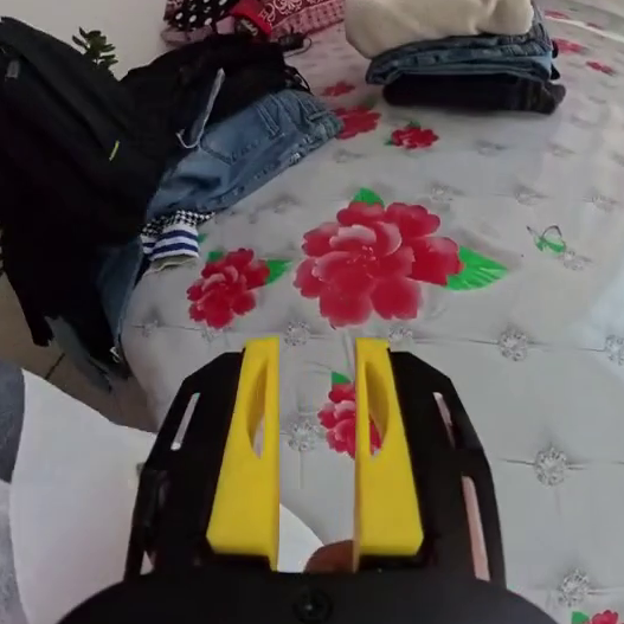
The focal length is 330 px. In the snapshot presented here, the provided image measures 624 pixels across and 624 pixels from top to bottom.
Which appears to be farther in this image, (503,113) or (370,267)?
(503,113)

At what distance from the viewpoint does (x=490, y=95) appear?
42.9 cm

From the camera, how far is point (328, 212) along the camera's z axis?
437mm

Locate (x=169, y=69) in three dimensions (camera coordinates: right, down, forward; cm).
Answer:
(-25.4, -45.8, 49.4)

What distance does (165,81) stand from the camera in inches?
18.95

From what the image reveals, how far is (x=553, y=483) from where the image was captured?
7.87 inches

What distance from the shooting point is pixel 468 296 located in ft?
1.021

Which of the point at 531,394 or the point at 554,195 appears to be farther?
the point at 554,195

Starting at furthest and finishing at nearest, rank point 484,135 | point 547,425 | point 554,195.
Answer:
point 484,135
point 554,195
point 547,425

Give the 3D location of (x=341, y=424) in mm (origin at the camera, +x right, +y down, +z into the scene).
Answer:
(27, 99, 283)

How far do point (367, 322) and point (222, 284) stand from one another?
0.671ft

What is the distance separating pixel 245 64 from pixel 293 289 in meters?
0.458

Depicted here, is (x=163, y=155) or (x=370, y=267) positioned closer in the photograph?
(x=370, y=267)

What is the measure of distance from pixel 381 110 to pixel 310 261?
0.371 metres

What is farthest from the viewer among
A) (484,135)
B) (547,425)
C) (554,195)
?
(484,135)

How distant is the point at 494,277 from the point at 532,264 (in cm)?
4.9

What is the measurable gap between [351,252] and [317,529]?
0.293 m

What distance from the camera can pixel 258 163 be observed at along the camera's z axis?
0.523m

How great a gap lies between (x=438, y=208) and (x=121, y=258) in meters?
0.479

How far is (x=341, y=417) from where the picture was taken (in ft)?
0.940

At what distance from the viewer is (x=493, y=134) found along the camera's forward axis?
0.436 metres

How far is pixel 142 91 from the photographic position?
18.75 inches

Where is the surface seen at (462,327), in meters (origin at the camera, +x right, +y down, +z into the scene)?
(0.142, 0.012, 0.296)
